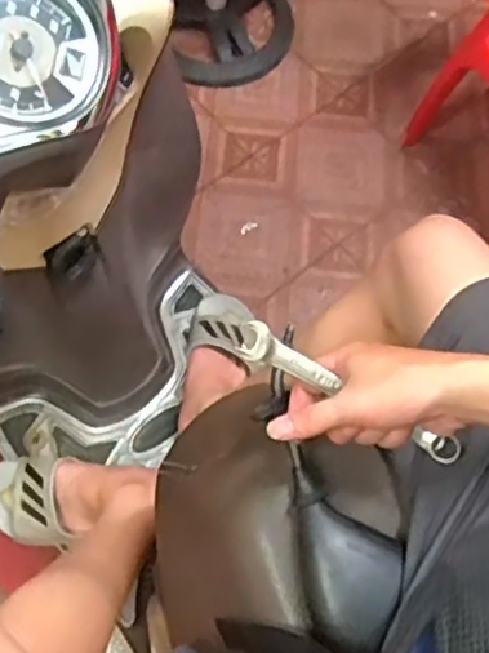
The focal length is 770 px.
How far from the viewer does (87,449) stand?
1.098 m

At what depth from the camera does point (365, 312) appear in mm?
749

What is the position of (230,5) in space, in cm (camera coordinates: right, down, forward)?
(-3.6, -81.8, 187.0)

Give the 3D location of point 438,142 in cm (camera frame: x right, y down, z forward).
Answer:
(47.1, -44.9, 183.4)

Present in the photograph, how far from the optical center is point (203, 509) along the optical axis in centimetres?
67.1

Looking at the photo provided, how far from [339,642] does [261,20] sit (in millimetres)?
1664

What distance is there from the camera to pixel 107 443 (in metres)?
1.099

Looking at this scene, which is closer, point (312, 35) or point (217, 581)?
point (217, 581)

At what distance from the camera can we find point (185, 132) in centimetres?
95.0

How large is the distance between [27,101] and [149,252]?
692 mm

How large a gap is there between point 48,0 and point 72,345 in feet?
1.749

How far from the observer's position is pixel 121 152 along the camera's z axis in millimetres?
793

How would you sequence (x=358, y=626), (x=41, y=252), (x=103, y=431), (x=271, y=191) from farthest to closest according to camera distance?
(x=271, y=191) > (x=103, y=431) > (x=41, y=252) > (x=358, y=626)

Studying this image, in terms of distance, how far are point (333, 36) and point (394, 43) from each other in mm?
158

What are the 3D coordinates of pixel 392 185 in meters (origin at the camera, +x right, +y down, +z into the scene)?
(0.341, -0.327, 1.745)

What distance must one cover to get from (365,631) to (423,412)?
166 mm

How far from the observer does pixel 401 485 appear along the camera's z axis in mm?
617

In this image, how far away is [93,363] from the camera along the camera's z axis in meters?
1.016

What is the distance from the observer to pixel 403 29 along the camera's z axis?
194.7 cm

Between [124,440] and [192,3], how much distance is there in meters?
1.215

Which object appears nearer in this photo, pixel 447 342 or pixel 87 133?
pixel 87 133

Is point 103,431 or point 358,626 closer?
point 358,626

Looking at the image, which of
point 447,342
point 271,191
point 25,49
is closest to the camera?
point 25,49
